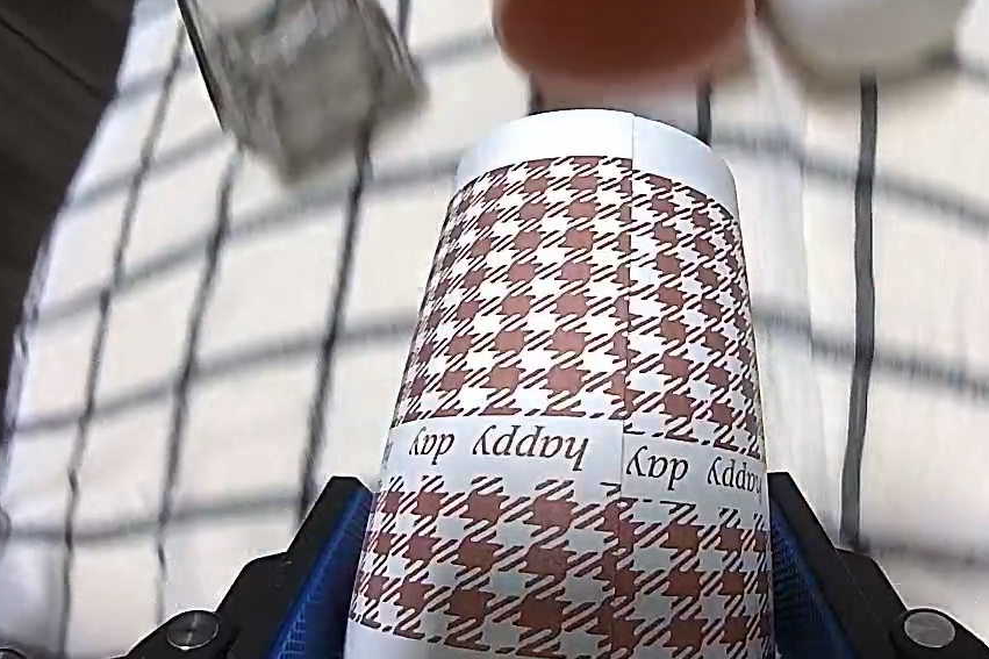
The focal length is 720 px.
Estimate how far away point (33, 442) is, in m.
0.245
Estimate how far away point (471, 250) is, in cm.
10.4
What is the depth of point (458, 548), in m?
0.081
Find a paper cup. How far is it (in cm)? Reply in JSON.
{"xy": [579, 435], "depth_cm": 8.5}
